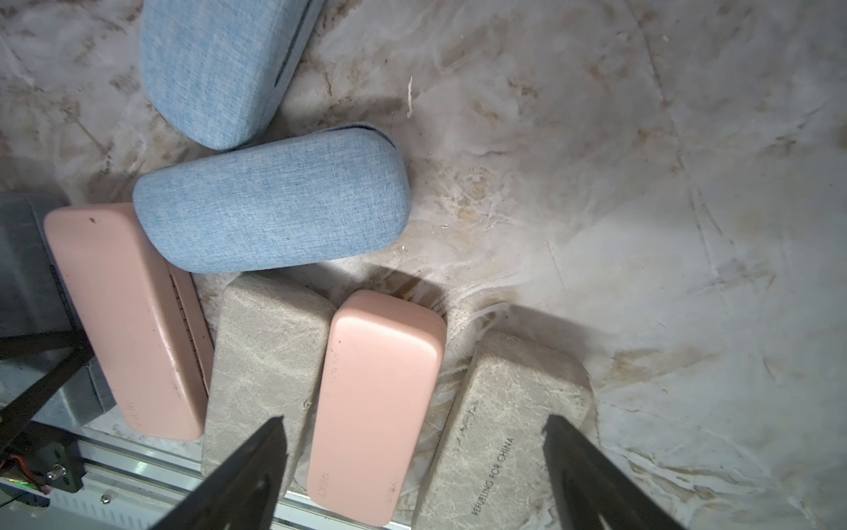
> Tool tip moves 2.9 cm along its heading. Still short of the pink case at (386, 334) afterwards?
Yes
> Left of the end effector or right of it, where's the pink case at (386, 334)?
Hmm, left.
